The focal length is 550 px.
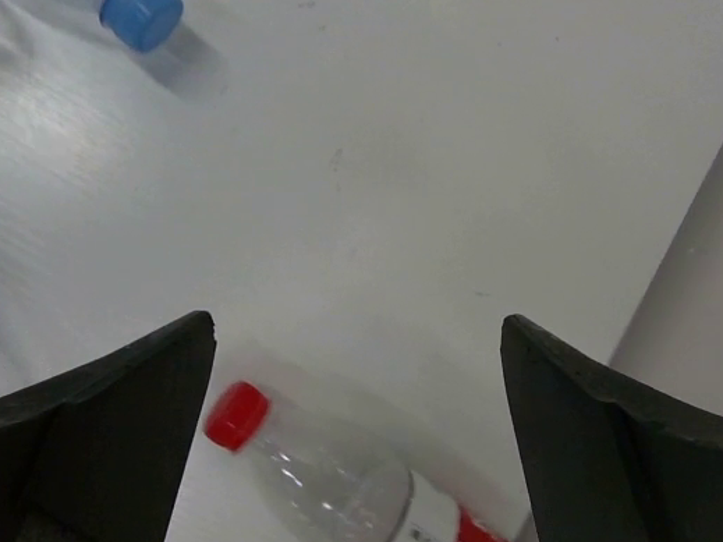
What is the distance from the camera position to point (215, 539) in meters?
0.304

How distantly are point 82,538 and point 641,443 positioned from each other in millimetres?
84

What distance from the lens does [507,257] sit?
0.343 m

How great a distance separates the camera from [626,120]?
0.361m

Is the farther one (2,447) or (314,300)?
(314,300)

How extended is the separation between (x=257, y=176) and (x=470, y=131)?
13.2cm

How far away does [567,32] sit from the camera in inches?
13.54

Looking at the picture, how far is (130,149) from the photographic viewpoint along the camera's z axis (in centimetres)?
27.8

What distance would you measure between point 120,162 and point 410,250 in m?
0.164

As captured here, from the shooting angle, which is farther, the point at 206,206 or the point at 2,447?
the point at 206,206

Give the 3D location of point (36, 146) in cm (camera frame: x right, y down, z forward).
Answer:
(-15.8, -6.0, 26.6)

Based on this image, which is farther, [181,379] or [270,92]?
[270,92]

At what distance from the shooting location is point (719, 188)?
38.6 cm

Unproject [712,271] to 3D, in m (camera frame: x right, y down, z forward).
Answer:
(0.241, 0.000, 0.366)

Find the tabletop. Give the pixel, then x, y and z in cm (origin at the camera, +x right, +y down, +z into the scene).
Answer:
(406, 176), at (2.6, -5.6, 32.1)

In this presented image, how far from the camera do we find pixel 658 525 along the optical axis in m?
0.066

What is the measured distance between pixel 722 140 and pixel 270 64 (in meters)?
0.325

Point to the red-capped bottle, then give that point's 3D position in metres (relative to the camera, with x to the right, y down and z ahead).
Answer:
(336, 496), at (-0.014, 0.123, 0.302)

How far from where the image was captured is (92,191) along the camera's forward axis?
0.275 meters
